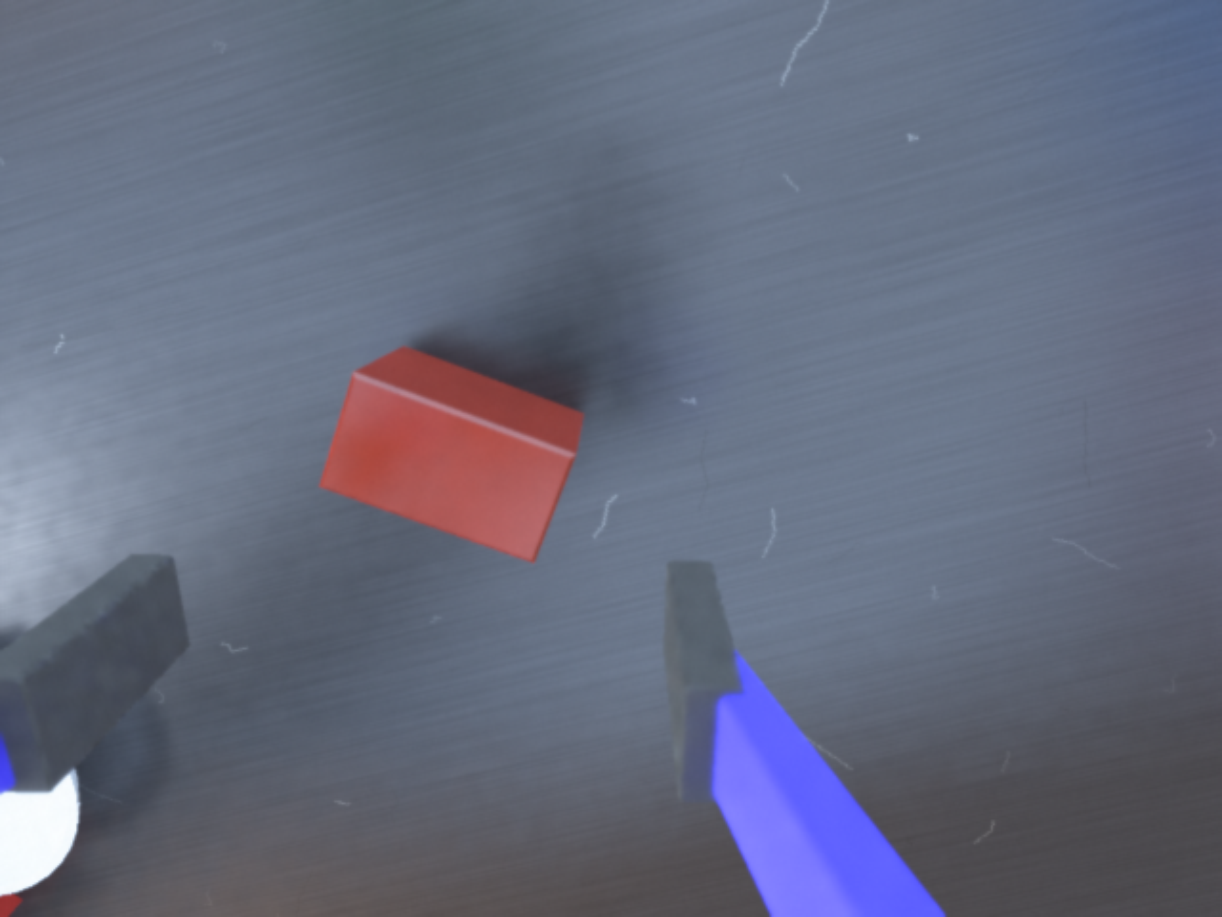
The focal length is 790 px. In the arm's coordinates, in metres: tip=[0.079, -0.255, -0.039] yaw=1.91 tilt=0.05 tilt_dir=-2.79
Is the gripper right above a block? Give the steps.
Block: pixel (453, 451)
Where the gripper would land: (473, 510)
Error right in the picture: about -0.004 m
Error up in the picture: about 0.014 m
Picture right, in the arm's axes = (cos(yaw), sin(yaw)) = (cos(1.91), sin(1.91)) = (-0.333, 0.943)
Picture up, in the arm's axes = (-sin(yaw), cos(yaw)) = (-0.943, -0.333)
Move = error right * picture right + error up * picture up = -0.004 * (-0.333, 0.943) + 0.014 * (-0.943, -0.333) = (-0.012, -0.008) m
Target = tip + move = (0.079, -0.255) + (-0.012, -0.008) = (0.067, -0.263) m
Length of the move = sqrt((-0.012)^2 + (-0.008)^2) = 0.014 m
Lined up (within 0.02 m)? 0.014 < 0.02, so yes
